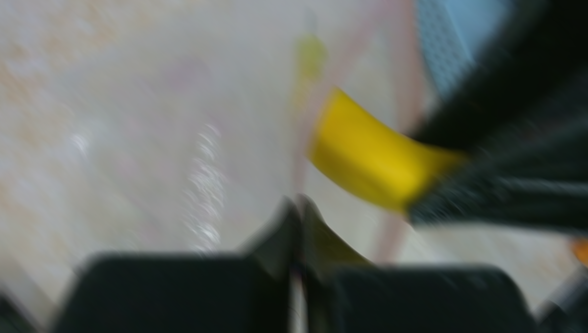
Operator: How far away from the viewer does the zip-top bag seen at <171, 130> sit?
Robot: 0.354 meters.
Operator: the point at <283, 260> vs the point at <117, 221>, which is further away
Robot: The point at <117, 221>.
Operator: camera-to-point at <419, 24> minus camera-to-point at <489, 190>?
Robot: 0.255 meters.
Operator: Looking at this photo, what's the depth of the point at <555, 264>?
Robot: 0.352 meters.
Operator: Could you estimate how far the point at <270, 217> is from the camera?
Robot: 0.343 meters.
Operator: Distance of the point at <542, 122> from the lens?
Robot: 0.093 meters.
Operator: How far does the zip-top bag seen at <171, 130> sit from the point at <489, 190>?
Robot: 0.326 meters.
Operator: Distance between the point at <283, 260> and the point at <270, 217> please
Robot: 0.268 meters.
